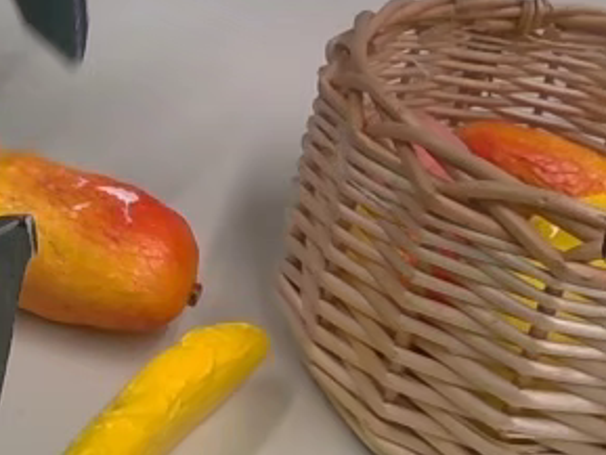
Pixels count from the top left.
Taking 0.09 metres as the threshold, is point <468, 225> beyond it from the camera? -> Yes.
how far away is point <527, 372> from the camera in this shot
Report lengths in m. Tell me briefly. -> 0.200 metres or so.
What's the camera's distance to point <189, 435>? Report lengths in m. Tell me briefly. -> Maybe 0.235 metres.
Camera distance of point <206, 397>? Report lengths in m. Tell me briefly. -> 0.221 metres from the camera.
